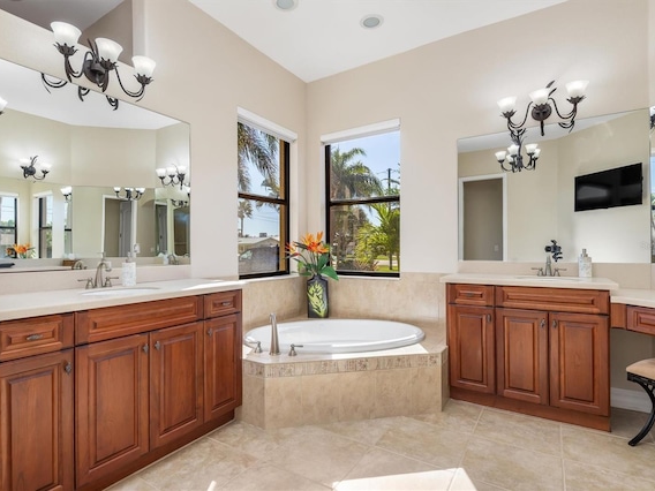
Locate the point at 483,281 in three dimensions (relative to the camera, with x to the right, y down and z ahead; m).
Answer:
(1.12, 0.26, 2.61)

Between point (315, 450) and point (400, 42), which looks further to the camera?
point (400, 42)

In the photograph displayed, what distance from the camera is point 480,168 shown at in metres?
3.10

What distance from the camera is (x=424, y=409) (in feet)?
8.25

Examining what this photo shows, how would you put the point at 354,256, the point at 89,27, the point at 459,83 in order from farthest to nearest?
the point at 354,256
the point at 459,83
the point at 89,27

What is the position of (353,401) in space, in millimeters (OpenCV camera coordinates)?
(171, 1056, 2410)

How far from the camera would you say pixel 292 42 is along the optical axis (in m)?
3.16

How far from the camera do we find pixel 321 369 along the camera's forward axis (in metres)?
2.35

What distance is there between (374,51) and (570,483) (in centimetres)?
346

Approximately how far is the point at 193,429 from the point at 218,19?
9.81 feet

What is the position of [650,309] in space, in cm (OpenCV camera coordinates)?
(185, 37, 212)

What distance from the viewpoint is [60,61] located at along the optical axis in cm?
192

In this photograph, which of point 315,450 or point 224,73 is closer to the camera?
point 315,450

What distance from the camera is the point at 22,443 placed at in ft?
4.35

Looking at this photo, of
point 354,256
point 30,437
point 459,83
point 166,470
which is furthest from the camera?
point 354,256

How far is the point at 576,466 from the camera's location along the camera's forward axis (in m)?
1.94

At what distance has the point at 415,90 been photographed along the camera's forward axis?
3.35 meters

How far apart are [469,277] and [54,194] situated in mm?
2828

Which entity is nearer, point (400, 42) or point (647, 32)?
point (647, 32)

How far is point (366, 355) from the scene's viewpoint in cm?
246

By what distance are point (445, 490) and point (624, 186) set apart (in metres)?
2.44

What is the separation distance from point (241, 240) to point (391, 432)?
2004 millimetres

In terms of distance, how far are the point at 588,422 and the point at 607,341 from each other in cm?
55
